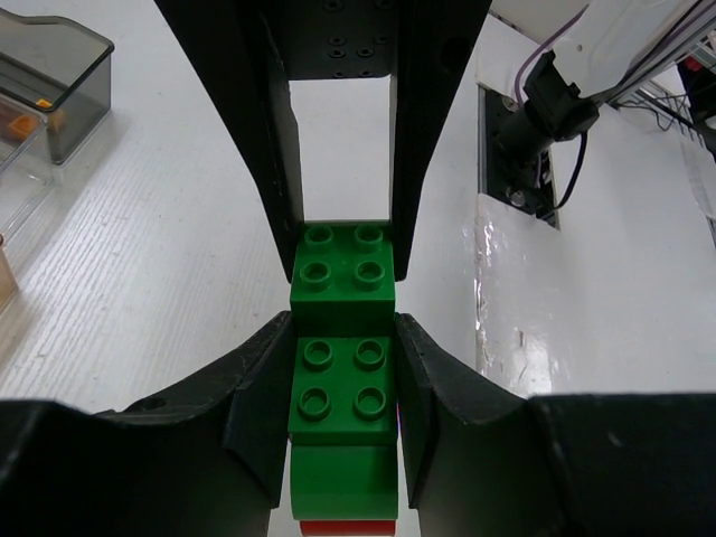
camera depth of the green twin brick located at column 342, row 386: 12.9 cm.
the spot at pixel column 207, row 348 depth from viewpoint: 31.8 cm.
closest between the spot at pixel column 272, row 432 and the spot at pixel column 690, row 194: The spot at pixel column 272, row 432.
